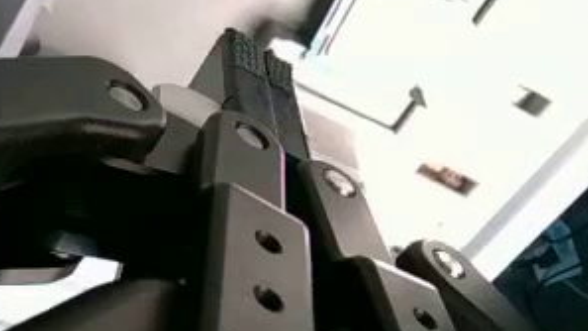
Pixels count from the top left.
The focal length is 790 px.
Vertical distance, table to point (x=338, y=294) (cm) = 16.2
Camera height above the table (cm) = 24.3
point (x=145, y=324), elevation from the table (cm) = 18.3
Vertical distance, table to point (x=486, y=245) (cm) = 0.0
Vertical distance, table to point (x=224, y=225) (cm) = 16.8
